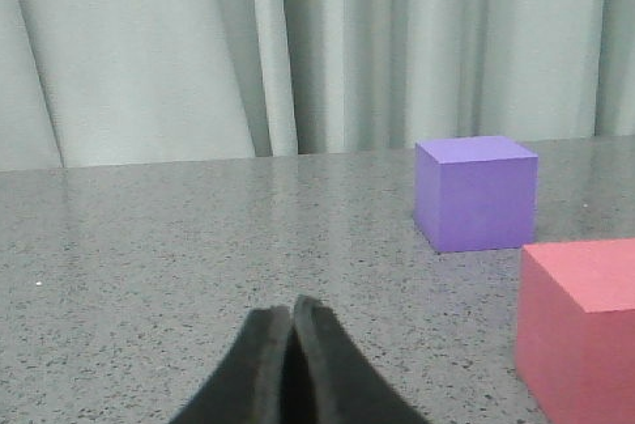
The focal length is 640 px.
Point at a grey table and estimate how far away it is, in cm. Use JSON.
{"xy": [67, 284], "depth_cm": 39.6}
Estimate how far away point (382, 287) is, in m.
0.368
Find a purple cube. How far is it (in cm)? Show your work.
Location: (477, 191)
Edge pixels: (414, 194), (536, 194)
Span in the image = 536 - 414 = 122 px
Actual span: about 8.1 cm
Distance from the camera = focal length * actual span / span in the image = 640 * 8.1 / 122 = 42.5 cm
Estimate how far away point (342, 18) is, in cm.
62.0
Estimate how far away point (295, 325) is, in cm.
11.2
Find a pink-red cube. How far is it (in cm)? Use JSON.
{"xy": [621, 340], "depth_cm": 21.7}
